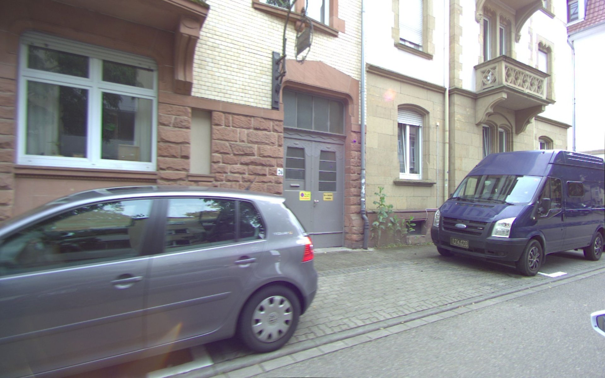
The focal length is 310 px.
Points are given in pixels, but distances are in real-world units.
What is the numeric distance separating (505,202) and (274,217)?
5.26 m

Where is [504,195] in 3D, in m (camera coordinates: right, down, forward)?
(4.86, 0.09, 7.54)

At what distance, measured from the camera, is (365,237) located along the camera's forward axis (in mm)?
7756

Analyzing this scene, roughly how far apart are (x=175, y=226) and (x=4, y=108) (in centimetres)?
322

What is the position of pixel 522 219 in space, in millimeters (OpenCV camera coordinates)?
(4160, 510, 5932)

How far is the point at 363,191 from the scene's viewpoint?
313 inches

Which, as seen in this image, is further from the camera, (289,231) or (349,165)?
(349,165)

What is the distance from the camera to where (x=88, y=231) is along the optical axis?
339 centimetres

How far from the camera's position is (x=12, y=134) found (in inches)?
183

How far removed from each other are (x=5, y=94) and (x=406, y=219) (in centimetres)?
850

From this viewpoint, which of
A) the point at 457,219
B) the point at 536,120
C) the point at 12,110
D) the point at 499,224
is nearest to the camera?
the point at 12,110

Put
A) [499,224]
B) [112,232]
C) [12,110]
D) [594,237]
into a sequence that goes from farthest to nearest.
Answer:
1. [594,237]
2. [499,224]
3. [12,110]
4. [112,232]

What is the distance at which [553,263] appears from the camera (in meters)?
6.98

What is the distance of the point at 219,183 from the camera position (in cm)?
607

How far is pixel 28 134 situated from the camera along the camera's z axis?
5218 millimetres

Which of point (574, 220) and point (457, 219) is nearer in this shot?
point (457, 219)

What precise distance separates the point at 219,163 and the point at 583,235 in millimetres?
8562

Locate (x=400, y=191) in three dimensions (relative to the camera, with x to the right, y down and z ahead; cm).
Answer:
(269, 1, 869)

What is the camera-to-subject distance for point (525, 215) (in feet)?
19.5

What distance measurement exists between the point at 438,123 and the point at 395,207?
310 centimetres

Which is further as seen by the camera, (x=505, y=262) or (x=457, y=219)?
(x=505, y=262)

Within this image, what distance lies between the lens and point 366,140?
805 centimetres

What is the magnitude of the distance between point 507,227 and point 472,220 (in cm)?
63
